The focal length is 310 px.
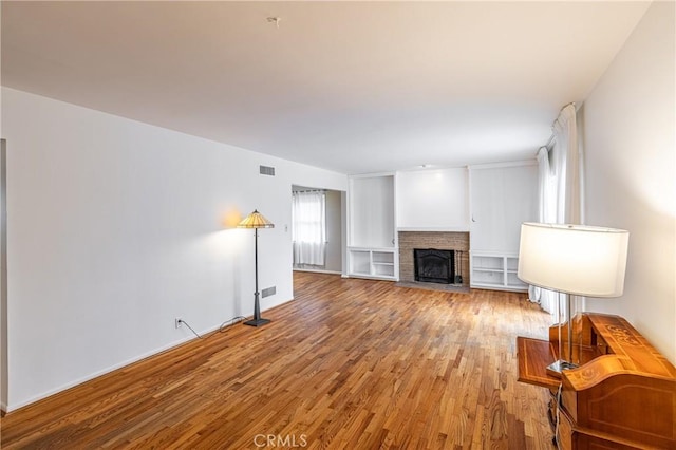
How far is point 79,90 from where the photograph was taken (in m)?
2.45

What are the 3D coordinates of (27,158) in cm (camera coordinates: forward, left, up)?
(250, 248, 53)

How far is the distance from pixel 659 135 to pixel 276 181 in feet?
14.8

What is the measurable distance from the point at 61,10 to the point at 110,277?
235 cm

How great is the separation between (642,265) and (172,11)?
8.88 feet

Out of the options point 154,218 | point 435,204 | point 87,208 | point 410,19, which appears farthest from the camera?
point 435,204

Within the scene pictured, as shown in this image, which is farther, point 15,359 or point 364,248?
point 364,248

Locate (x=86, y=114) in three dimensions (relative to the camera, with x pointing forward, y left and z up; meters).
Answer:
(2.85, 2.30, 1.01)

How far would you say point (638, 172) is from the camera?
1.67 m

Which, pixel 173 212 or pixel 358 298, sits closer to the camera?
pixel 173 212

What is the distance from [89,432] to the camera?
85.7 inches

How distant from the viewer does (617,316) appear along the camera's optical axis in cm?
187

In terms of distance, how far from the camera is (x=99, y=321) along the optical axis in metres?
2.95

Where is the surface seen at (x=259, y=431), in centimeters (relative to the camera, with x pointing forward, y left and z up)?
(215, 54, -142)

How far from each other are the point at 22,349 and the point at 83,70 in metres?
2.19

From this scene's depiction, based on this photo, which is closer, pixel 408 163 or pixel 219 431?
pixel 219 431

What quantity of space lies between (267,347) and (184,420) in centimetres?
133

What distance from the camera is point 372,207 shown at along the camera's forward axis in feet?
24.6

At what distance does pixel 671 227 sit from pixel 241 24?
2.23 metres

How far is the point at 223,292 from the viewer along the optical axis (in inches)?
168

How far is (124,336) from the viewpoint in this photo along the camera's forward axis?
123 inches

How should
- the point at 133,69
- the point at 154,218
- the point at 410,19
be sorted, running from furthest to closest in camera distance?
the point at 154,218
the point at 133,69
the point at 410,19

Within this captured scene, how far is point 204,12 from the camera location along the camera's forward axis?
4.99 ft
